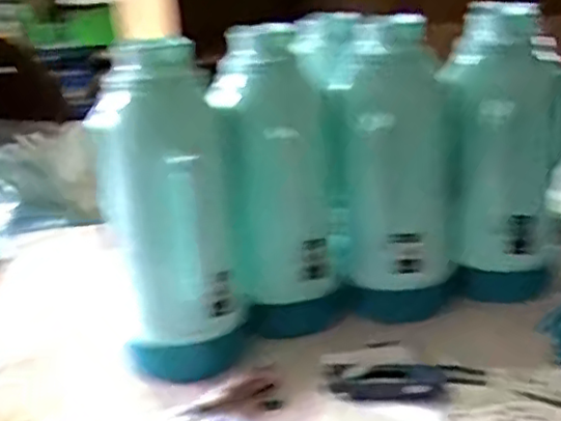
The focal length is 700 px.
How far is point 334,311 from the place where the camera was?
997 millimetres

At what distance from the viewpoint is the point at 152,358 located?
0.850 m

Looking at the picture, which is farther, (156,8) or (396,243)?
(156,8)

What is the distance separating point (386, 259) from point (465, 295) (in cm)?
13.6

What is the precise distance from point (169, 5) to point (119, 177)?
1520 mm

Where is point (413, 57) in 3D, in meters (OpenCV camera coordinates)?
(0.172, -0.198, 0.901)

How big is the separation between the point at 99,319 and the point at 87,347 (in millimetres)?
61

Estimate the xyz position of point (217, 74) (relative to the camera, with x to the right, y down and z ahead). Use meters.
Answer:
(-0.085, -0.183, 0.938)

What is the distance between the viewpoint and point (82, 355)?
944mm

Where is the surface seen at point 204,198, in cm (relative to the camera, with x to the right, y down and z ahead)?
(-9.1, -1.4, 83.8)

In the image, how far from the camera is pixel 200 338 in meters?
0.825

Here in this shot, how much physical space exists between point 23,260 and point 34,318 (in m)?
0.146

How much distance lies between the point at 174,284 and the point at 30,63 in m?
1.597

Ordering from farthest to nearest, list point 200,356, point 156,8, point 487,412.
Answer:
point 156,8 → point 200,356 → point 487,412

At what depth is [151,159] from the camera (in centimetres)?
78.6

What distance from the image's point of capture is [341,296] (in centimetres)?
98.6

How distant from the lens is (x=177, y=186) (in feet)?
2.451

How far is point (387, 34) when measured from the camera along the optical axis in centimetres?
94.0

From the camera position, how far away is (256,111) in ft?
3.023

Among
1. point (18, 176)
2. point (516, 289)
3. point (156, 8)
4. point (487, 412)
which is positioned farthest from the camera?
point (156, 8)

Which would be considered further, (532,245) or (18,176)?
(18,176)

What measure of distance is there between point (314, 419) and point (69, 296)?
1.591 ft

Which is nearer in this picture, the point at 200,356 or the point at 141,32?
the point at 200,356
